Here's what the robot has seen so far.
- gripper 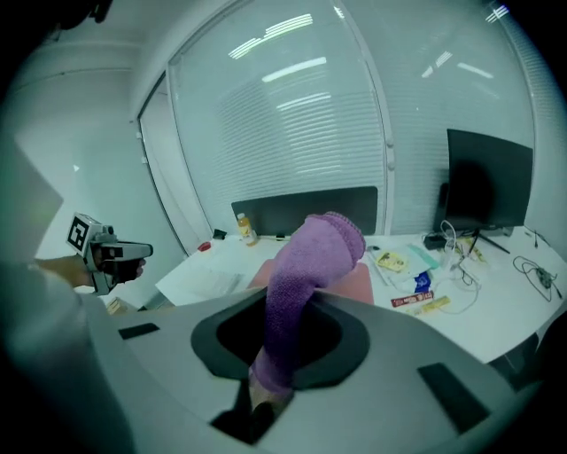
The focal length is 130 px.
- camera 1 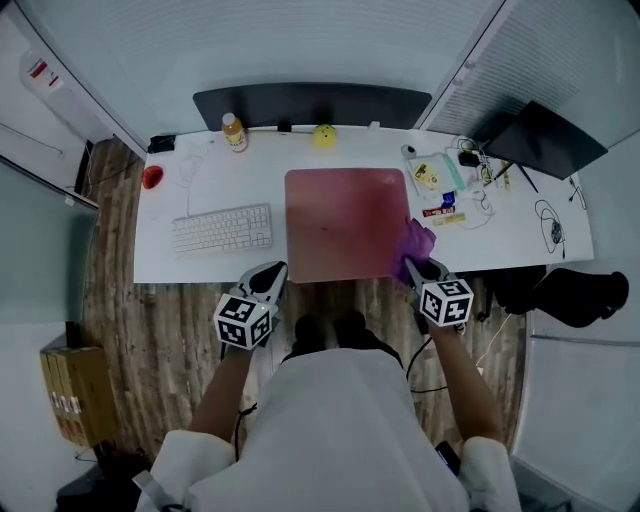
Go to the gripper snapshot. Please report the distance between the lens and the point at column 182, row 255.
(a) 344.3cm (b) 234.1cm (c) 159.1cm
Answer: (c)
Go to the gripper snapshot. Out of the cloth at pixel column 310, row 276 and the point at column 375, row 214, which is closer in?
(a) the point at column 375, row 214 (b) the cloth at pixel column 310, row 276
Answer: (b)
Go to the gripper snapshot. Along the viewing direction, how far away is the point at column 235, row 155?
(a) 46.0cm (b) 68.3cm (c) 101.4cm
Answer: (b)
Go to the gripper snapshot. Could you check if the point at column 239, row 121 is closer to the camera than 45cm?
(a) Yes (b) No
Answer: (b)
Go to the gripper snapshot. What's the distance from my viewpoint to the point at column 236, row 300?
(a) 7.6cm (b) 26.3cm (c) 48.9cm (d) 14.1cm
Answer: (a)
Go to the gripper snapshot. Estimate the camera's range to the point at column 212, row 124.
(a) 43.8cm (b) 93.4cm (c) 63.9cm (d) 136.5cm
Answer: (c)
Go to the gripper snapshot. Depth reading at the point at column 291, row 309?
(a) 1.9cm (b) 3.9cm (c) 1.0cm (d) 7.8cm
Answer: (d)
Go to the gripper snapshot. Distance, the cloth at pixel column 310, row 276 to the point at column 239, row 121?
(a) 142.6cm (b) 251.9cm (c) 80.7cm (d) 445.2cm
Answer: (c)
